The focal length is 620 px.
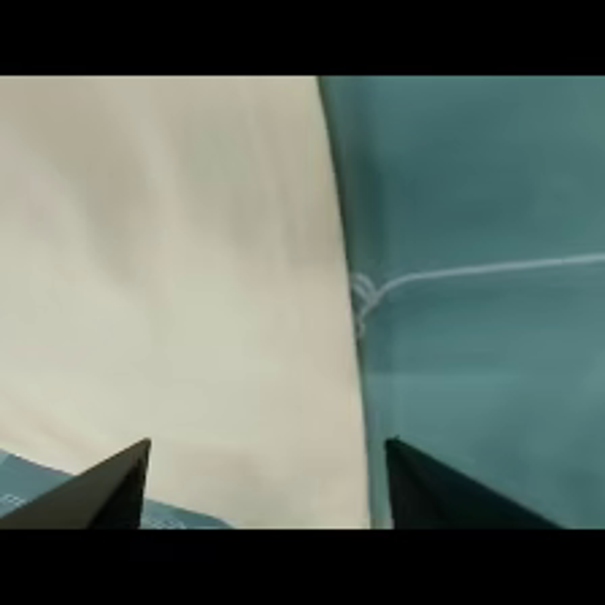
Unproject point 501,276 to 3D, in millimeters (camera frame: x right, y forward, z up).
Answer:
(59, 154, 15)

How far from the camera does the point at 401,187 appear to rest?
0.152 m

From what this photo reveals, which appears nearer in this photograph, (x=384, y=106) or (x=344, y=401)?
(x=384, y=106)

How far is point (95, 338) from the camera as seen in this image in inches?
9.65

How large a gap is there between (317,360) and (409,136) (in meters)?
0.079

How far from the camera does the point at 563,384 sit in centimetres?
16.4

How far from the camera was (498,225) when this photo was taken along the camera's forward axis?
14.6 cm

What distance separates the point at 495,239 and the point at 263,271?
68 millimetres

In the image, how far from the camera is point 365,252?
16.7cm

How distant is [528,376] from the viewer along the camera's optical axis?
16.7 cm

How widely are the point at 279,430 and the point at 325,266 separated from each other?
0.076 metres

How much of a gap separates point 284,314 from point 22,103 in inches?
4.08

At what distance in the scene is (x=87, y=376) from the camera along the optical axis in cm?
26.4

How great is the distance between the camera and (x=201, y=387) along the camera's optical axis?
0.764 ft

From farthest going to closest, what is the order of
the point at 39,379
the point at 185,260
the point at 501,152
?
the point at 39,379
the point at 185,260
the point at 501,152

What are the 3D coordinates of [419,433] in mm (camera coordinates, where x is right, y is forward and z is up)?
(50, 197, -31)

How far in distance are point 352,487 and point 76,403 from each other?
0.131 metres

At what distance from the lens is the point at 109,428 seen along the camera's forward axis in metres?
0.279

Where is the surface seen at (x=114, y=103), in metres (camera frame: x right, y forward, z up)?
(-0.042, 0.176, 0.066)

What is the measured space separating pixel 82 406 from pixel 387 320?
16.0 centimetres

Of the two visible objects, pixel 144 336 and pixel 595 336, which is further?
pixel 144 336

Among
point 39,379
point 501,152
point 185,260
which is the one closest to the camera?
point 501,152
